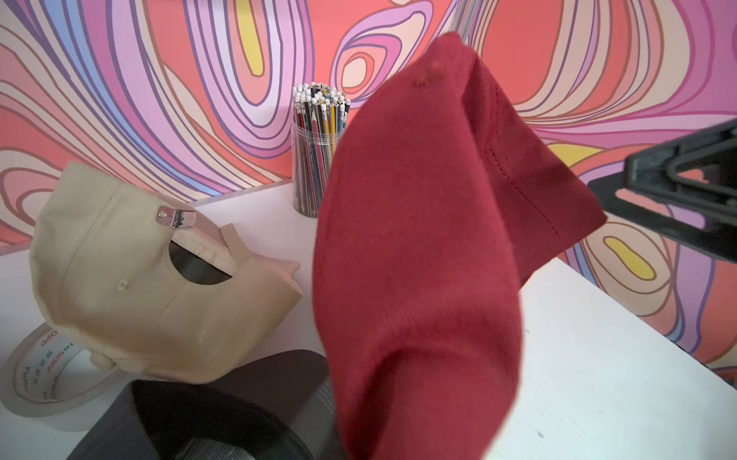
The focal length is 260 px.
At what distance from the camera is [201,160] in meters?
0.439

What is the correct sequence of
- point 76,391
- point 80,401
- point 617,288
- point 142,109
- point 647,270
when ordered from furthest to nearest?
point 617,288, point 647,270, point 142,109, point 76,391, point 80,401

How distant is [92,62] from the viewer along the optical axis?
0.304 meters

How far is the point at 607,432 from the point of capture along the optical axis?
0.993 ft

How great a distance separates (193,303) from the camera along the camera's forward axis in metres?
0.267

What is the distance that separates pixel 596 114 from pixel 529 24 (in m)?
0.209

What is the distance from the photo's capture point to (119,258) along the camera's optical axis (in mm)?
234

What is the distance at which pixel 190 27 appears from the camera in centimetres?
34.0

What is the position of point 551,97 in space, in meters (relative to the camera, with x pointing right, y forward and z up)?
(0.358, 0.510, 0.238)

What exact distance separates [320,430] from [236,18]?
49.0 cm

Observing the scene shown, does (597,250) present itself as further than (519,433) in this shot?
Yes

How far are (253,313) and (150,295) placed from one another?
11.4 cm

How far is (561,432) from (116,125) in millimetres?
662

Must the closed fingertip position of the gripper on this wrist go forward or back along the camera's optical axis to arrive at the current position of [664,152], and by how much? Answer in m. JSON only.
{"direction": "forward", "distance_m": 0.022}

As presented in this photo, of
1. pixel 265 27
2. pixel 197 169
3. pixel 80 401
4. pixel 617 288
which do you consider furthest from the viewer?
pixel 617 288

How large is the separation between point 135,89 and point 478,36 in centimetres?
65.2

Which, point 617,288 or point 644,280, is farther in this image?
point 617,288

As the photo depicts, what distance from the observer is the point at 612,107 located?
0.446 meters

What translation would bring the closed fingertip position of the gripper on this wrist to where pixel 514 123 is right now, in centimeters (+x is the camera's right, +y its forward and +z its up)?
(6.5, 2.1, 9.4)

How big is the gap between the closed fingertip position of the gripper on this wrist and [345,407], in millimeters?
25

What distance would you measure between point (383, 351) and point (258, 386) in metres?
0.203

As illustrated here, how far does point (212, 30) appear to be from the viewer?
35.5 cm

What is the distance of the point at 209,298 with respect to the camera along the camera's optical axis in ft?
0.886

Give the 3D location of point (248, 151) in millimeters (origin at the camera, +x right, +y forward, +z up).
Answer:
(-226, 480, 129)

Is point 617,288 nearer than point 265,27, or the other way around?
point 265,27

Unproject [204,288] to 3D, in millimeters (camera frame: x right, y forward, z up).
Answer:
(-179, 279, -63)

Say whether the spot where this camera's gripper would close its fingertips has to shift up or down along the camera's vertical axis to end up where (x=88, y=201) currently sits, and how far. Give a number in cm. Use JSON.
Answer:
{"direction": "up", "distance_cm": 7.0}
